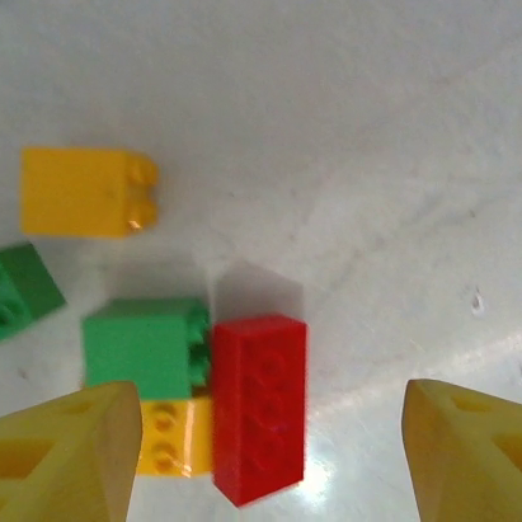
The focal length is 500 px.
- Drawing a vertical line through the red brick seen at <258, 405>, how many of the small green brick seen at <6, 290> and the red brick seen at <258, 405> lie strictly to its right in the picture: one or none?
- none
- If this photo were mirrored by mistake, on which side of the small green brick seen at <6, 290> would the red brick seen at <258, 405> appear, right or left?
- left
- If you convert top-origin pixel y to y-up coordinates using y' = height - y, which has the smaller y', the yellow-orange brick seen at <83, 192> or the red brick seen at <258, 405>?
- the red brick
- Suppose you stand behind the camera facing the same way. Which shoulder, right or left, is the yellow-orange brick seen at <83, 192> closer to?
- left
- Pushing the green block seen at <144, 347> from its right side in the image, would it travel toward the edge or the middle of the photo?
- the edge
